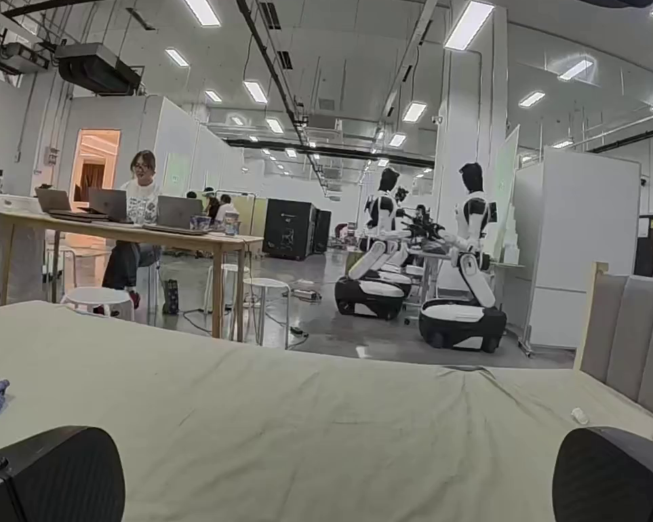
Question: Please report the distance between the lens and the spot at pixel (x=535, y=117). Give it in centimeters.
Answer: Roughly 794.1 cm.

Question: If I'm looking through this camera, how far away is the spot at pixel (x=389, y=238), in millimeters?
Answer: Depth: 3788 mm.

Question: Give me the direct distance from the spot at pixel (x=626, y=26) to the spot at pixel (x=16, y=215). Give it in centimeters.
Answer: Straight line: 849.3 cm.

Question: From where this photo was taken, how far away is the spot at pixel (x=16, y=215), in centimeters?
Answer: It's roughly 191.0 cm from the lens.

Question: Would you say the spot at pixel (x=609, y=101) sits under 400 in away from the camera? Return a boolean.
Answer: true

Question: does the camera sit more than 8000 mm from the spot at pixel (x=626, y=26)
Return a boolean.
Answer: false

